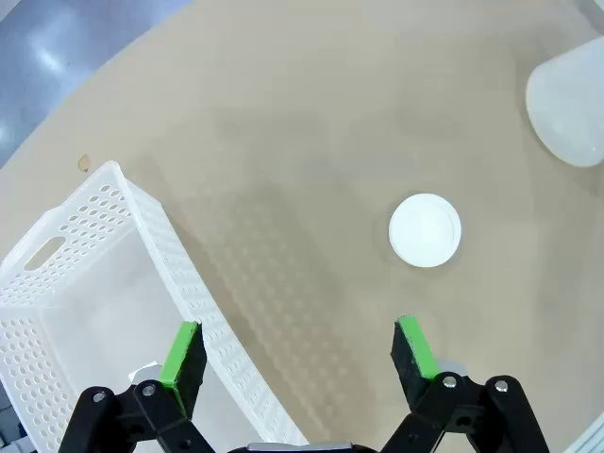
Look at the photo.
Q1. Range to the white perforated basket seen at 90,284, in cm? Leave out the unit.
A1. 26.5

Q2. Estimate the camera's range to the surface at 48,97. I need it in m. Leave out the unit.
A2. 1.379

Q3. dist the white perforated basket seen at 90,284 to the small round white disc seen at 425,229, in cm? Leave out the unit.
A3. 28.6

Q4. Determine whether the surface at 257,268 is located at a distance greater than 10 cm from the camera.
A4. yes

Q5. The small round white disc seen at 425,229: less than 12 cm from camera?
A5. no

